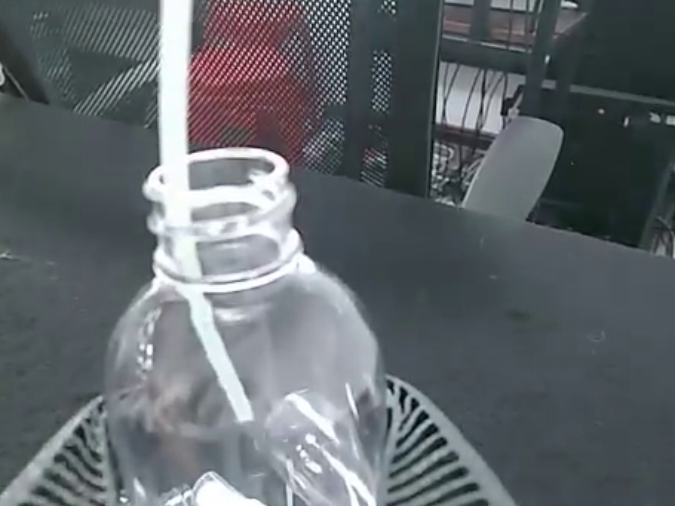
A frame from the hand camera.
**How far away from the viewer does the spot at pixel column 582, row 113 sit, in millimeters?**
Maybe 1509 mm.

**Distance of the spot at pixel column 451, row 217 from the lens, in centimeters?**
47.6 cm.

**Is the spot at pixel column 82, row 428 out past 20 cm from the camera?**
No.

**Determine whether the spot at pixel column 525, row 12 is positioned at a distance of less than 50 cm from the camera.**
No.

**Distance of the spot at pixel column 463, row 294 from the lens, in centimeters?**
Somewhere near 39.8 cm.

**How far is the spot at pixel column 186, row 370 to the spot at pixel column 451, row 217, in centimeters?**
That's roughly 39.2 cm.

